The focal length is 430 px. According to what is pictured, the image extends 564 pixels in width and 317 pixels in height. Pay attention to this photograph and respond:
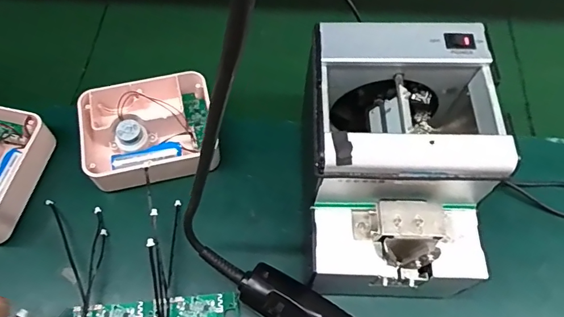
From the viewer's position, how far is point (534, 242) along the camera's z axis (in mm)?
414

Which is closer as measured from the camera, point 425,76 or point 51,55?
point 425,76

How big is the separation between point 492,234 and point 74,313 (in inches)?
15.03

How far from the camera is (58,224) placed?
406 millimetres

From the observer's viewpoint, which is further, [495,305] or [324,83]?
[495,305]

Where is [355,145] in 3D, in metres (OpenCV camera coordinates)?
(0.047, -0.008, 0.287)

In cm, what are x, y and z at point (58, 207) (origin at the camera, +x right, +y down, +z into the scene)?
(-22.1, 4.8, 41.1)

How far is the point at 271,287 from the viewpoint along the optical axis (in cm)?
33.8

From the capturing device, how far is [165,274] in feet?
1.20

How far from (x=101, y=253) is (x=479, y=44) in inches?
13.99

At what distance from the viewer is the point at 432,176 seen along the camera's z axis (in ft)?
0.97

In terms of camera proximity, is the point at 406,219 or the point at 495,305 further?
the point at 495,305

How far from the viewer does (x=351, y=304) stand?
397mm

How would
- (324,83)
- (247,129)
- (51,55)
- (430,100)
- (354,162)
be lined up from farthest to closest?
(51,55) > (247,129) > (430,100) > (324,83) > (354,162)

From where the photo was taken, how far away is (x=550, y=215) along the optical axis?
1.396 feet

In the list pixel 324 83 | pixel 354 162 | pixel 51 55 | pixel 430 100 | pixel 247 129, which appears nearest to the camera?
pixel 354 162

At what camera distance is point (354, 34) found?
1.105ft

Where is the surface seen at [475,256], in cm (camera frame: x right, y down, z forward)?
(13.9, 7.1, 32.4)

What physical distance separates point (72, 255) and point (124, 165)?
9.6 centimetres

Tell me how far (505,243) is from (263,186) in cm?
22.9

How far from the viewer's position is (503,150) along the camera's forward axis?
0.951 feet

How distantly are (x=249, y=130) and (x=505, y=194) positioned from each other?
10.16 inches

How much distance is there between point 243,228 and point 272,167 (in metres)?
0.07
